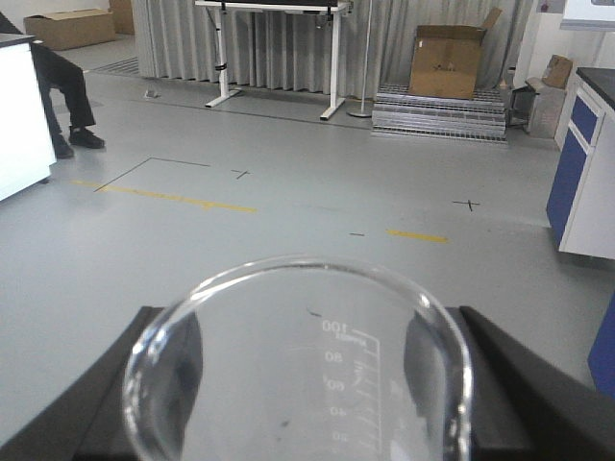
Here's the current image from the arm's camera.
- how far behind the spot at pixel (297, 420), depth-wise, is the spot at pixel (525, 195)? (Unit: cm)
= 253
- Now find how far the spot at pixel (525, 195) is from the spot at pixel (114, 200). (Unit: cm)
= 222
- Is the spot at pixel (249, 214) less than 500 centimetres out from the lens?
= yes
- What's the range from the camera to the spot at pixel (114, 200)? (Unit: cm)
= 249
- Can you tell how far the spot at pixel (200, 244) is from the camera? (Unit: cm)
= 212
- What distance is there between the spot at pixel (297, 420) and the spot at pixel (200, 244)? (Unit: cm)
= 206
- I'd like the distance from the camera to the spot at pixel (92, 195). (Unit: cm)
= 253
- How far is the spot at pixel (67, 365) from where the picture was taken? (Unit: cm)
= 149
